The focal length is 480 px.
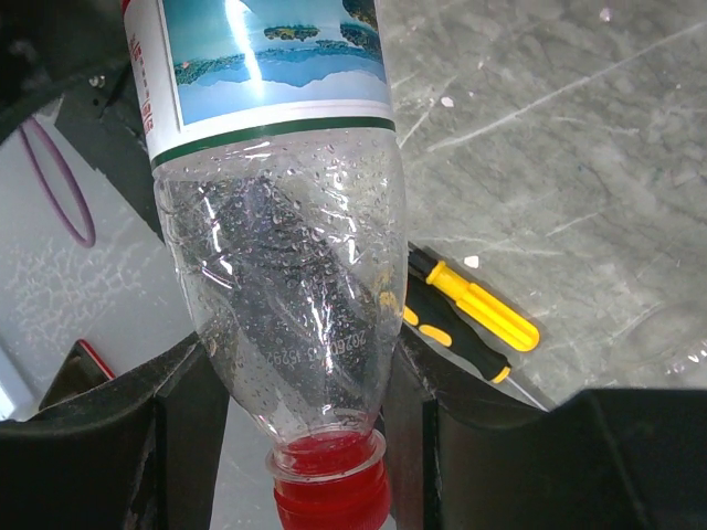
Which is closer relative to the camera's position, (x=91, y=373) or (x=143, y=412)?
(x=143, y=412)

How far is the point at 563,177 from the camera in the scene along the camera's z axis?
0.30 m

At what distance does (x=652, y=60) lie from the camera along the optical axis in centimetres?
26.7

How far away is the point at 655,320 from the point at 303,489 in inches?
10.60

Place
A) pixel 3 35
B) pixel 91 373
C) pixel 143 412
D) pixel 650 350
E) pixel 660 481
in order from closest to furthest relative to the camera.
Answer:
pixel 660 481, pixel 143 412, pixel 3 35, pixel 650 350, pixel 91 373

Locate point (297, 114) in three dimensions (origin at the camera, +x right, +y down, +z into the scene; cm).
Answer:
(-1.1, -3.0, 9.5)

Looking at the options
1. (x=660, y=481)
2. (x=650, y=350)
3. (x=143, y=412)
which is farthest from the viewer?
(x=650, y=350)

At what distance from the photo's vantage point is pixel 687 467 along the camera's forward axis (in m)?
0.03

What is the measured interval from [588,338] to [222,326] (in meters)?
0.28

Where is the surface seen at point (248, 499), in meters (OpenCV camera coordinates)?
(-0.105, 0.234, 0.471)

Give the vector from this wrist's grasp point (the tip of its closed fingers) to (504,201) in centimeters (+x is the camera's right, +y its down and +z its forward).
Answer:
(11.0, -5.9, 16.5)

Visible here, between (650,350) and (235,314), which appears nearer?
(235,314)

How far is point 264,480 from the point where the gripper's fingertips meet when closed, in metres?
0.37

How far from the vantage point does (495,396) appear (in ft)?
0.27

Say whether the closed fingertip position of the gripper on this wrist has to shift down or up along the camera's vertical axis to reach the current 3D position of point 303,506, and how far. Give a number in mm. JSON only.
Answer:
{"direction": "down", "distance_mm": 39}

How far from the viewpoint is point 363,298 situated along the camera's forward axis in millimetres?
106

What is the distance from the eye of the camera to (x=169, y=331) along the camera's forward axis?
1.494 ft

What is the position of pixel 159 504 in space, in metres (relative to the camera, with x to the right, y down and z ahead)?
(-0.032, 0.039, 0.077)

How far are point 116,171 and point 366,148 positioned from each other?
1.310 feet

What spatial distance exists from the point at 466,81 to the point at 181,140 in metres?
0.25

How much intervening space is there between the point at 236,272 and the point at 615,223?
10.43 inches

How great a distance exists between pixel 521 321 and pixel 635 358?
71mm

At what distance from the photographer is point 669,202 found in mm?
280

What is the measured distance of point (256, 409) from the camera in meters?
0.11

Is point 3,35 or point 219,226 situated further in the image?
point 3,35

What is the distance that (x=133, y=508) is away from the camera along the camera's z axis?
0.07 metres

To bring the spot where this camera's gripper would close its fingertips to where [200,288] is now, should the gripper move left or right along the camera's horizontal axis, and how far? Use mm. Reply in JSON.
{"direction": "left", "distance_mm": 20}
